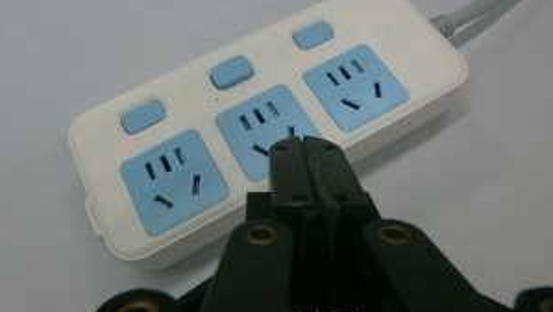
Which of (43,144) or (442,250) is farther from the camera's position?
(43,144)

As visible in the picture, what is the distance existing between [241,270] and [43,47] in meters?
0.218

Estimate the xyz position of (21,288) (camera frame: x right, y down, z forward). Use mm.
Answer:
(-108, 56, 169)

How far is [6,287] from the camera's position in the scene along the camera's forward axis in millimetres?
170

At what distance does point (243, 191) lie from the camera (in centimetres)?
15.3

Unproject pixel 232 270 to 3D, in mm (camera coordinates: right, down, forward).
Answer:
(-7, 18, 64)

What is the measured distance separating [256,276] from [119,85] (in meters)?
0.177

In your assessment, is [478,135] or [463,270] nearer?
[463,270]

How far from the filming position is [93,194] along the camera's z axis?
155 mm

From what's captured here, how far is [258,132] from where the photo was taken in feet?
0.535

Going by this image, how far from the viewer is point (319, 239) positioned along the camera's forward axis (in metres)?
0.081

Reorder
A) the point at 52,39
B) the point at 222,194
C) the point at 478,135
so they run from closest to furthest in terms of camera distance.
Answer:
the point at 222,194
the point at 478,135
the point at 52,39

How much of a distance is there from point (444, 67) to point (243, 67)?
3.45 inches

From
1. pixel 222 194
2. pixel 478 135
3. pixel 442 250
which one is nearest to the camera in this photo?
pixel 222 194

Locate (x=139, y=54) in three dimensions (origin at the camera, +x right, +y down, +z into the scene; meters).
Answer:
(-0.075, -0.056, 0.218)

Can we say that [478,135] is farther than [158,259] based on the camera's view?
Yes

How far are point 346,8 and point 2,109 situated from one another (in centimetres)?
18.4

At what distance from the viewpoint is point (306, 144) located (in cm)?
12.0

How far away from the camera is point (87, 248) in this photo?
6.92 inches

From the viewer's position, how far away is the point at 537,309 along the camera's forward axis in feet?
0.192

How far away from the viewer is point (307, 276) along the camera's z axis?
8.1 cm

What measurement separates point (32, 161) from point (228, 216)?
110 millimetres

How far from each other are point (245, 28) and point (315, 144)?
130 mm
